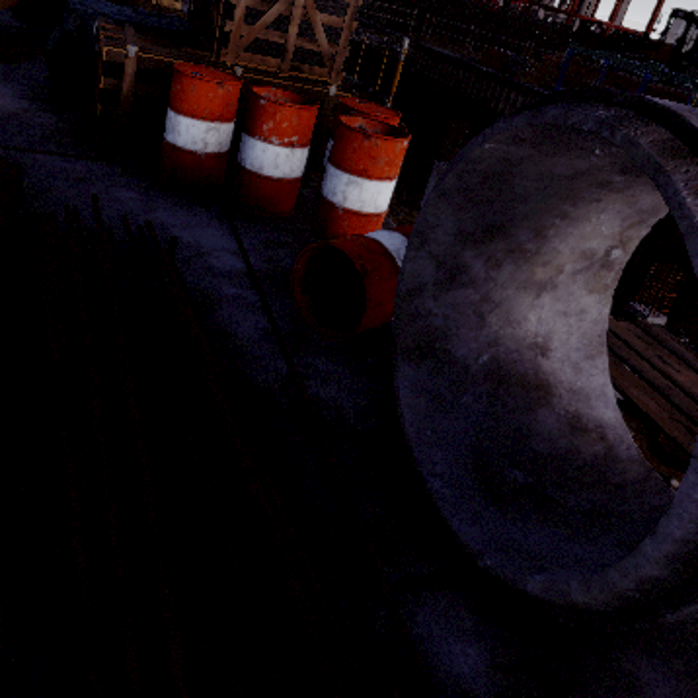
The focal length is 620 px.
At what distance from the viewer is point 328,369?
3.28 m

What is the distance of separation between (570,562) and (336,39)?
4937 mm

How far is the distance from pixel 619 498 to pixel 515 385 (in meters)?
0.62

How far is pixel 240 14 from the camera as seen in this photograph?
504 cm

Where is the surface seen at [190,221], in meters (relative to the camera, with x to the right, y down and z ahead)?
(-1.15, -0.93, 4.36)

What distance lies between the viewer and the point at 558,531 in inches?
99.6

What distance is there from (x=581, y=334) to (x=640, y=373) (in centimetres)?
157

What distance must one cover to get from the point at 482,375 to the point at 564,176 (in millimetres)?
975

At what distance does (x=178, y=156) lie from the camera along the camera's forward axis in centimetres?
475

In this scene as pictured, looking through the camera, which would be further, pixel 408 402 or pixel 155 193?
pixel 155 193

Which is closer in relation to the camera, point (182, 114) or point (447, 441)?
point (447, 441)

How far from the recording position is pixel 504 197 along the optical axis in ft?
8.71

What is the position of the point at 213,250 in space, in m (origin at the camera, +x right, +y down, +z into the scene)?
(-0.91, -0.67, 4.07)

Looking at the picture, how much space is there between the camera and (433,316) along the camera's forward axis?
2.90 metres

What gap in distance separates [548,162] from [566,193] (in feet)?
0.99

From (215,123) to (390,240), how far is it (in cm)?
203

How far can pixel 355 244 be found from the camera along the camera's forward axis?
337cm

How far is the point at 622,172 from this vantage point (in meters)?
2.59

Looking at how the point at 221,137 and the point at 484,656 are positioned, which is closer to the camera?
the point at 484,656

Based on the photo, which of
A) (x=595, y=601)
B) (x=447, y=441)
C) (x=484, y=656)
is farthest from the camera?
(x=447, y=441)

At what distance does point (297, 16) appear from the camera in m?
5.21

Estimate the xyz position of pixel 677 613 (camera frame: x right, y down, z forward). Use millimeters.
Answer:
(813, 640, 1731)

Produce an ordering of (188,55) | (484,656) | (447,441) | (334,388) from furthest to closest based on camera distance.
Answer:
(188,55) > (334,388) > (447,441) > (484,656)
